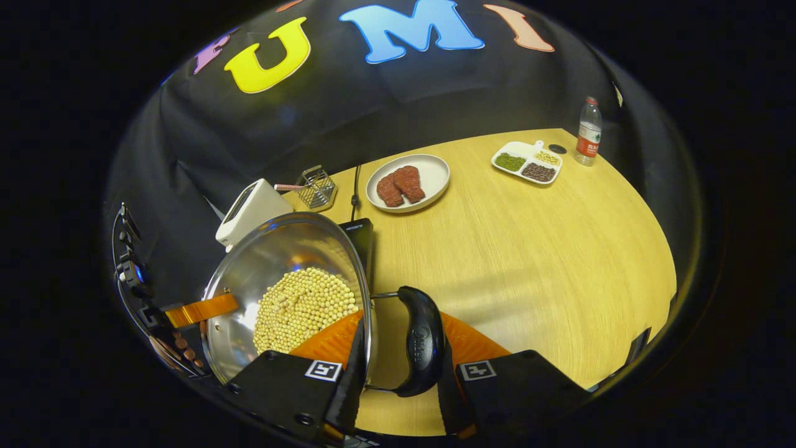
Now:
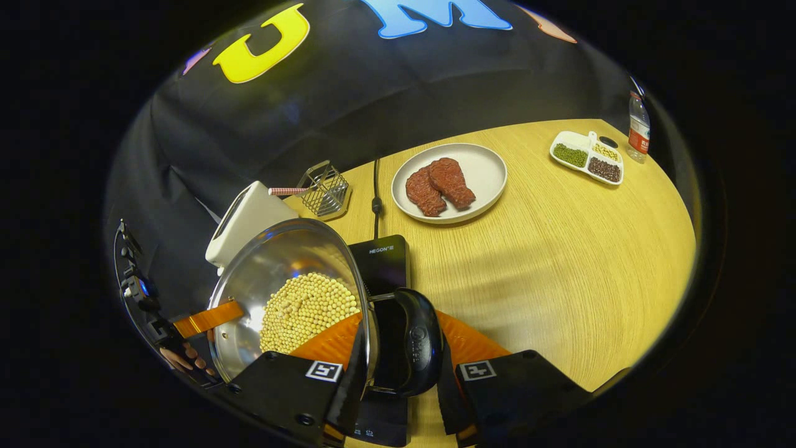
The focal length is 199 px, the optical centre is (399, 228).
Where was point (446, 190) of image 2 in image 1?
[404, 189]
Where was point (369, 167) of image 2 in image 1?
[352, 171]
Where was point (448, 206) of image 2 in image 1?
[404, 201]
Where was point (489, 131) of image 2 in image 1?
[448, 143]
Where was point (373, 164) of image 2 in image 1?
[355, 169]
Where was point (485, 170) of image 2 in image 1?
[436, 174]
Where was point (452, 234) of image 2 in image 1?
[405, 221]
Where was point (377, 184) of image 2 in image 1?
[356, 184]
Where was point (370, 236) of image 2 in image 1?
[348, 220]
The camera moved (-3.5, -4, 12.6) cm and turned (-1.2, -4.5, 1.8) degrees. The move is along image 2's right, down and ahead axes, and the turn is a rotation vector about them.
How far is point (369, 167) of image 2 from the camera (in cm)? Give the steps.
In image 1: (352, 171)
Lens distortion: too large to triangulate
Depth ≈ 49.9 cm
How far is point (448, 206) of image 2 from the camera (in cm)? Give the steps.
In image 1: (404, 201)
Lens distortion: small
With the camera's turn undone = (404, 201) rotated by (1.2, 4.5, -1.8) degrees = (419, 196)
Parallax in x = 419 - 448 = -29 px
Pixels from centre = 419 - 399 = 20 px
Depth = (focal length * move right - pixels from centre * move ahead) / parallax = (199 * (-3.5) - 20 * 12.6) / (-29) = (-696.5 - 252) / (-29) = -948.5 / (-29) = 32.7 cm
